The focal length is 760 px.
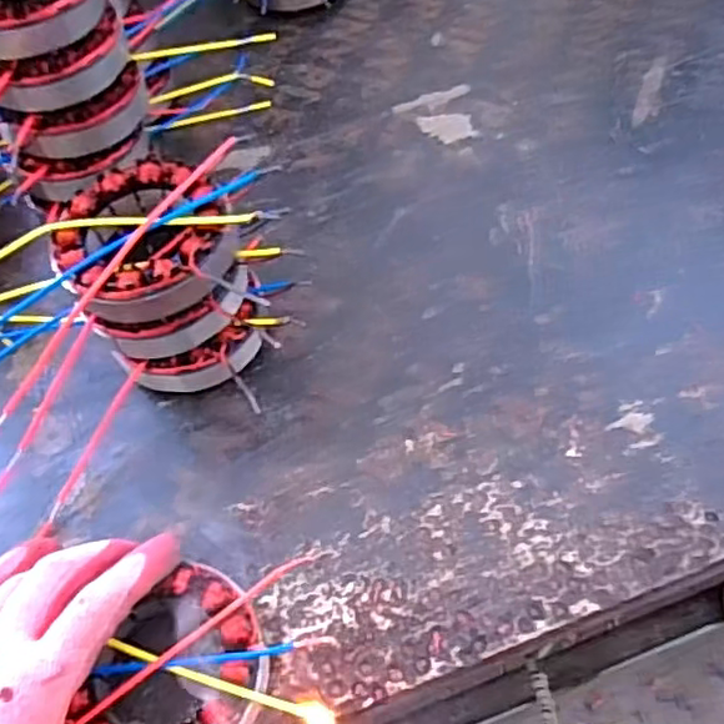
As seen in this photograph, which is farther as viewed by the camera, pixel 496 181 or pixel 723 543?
pixel 496 181

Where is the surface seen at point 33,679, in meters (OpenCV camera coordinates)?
(-0.117, 0.113, 0.272)

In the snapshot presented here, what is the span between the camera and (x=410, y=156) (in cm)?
51.7

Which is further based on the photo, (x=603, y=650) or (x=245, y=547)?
(x=603, y=650)

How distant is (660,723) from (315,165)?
0.690 metres

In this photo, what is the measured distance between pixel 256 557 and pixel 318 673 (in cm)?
6.2

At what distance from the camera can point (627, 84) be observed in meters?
0.534

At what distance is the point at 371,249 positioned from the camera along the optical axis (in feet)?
1.556

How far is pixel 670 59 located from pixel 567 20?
8.5 centimetres

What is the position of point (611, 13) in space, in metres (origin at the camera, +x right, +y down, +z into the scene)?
(0.189, -0.265, 0.581)

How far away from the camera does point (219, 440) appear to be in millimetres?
409

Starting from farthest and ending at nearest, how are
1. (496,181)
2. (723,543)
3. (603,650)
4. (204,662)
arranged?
(603,650) → (496,181) → (723,543) → (204,662)

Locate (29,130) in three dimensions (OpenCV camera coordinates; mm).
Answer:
(-180, -125, 413)

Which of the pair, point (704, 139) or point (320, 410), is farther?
point (704, 139)

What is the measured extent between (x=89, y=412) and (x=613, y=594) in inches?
11.41

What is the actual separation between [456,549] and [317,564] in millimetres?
67

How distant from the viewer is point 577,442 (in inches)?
15.38

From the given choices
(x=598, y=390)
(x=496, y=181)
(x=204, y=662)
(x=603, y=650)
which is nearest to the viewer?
(x=204, y=662)

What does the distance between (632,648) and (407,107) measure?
1.708 ft

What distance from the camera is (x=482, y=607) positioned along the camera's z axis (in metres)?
0.350

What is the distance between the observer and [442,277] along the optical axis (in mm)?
457

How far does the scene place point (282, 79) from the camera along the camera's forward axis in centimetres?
57.5

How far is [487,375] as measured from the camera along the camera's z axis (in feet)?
1.372
